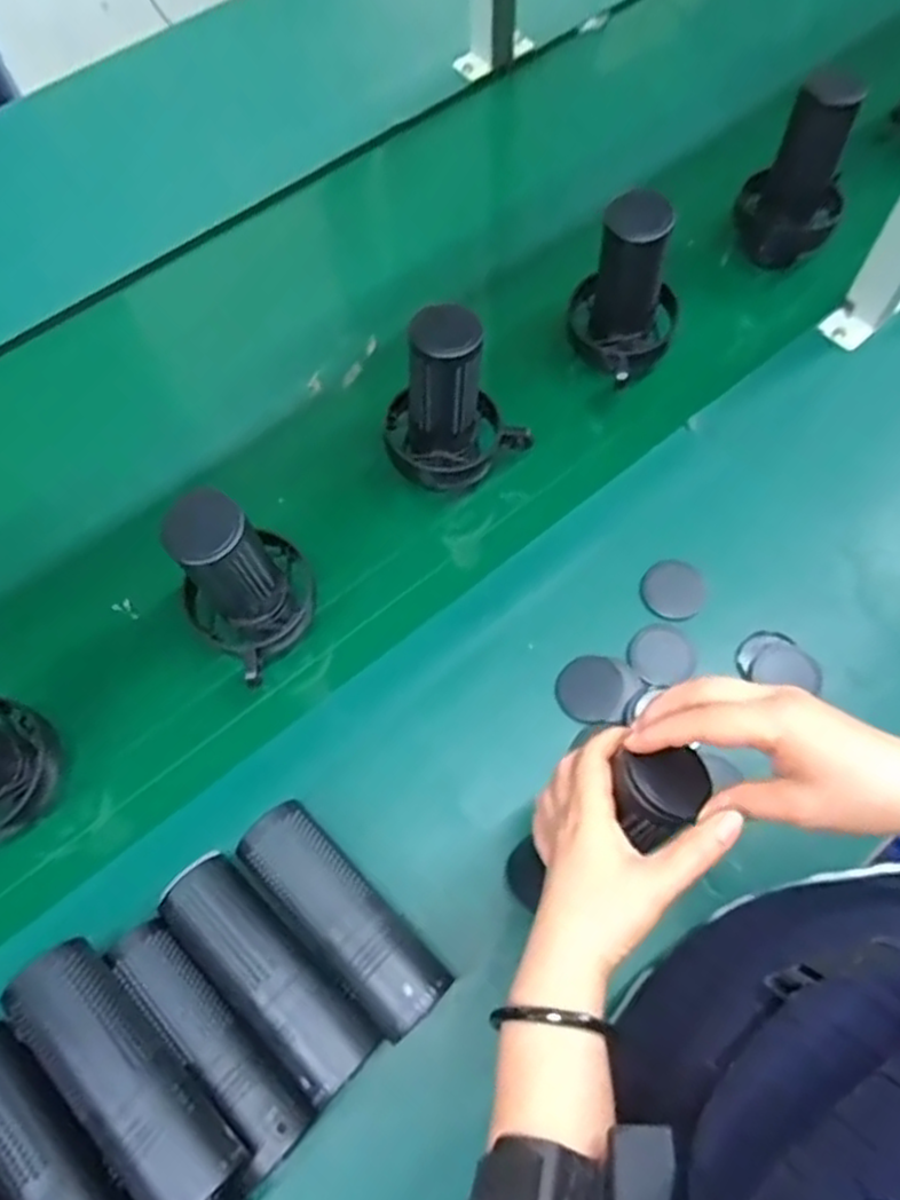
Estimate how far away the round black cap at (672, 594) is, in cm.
65.0
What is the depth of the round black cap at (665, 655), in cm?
62.0
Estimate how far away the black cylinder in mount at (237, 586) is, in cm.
55.8
